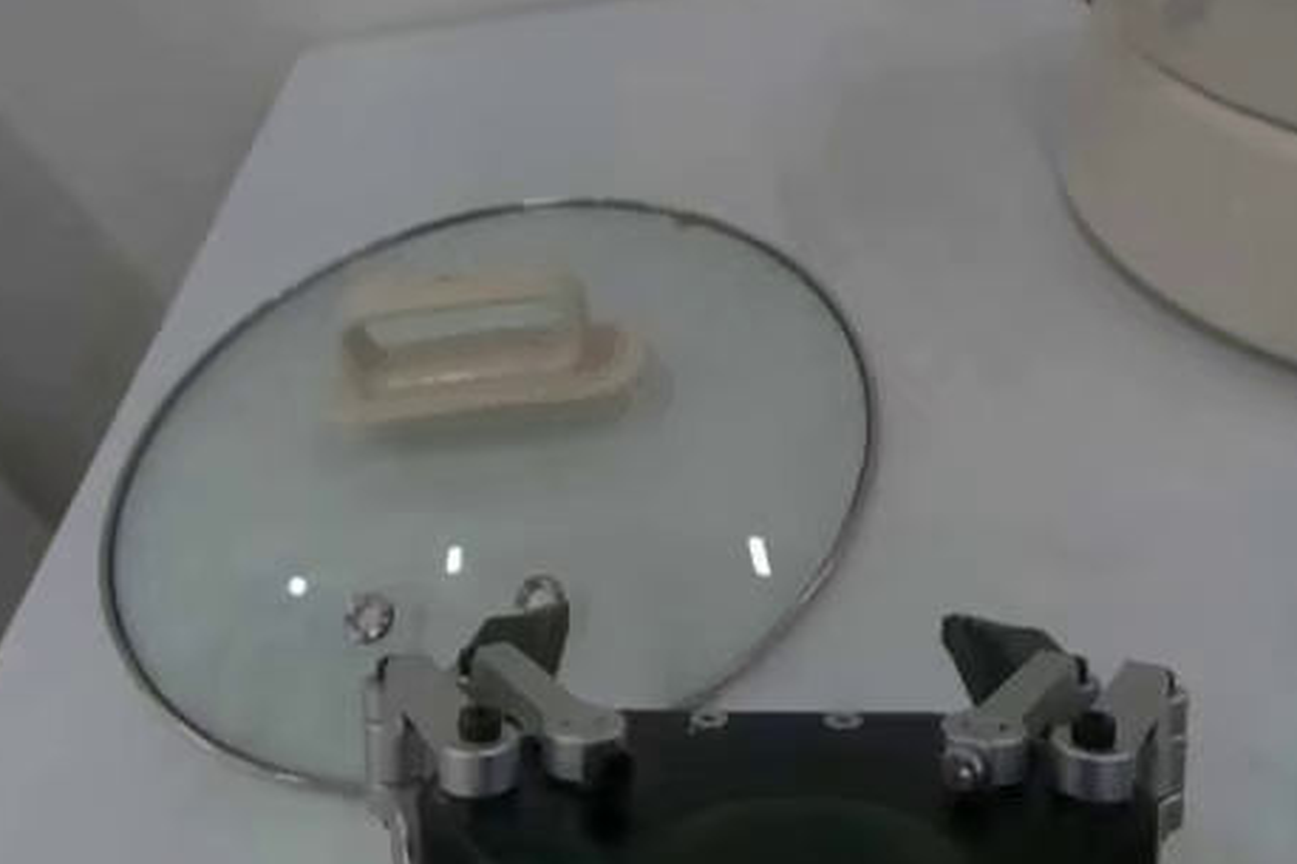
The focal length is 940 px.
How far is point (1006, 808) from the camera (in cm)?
14.1
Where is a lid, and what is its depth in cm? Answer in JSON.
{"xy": [344, 514], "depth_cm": 33.0}
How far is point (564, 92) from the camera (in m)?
0.544
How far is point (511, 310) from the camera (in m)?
0.319
